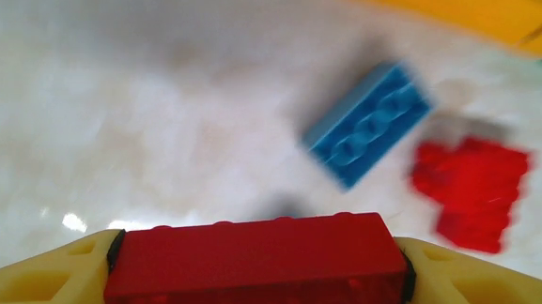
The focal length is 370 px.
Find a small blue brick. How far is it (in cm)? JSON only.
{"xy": [386, 104], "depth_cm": 18.7}
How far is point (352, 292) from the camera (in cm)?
7.7
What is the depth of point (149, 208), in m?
0.195
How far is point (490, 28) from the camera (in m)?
0.172
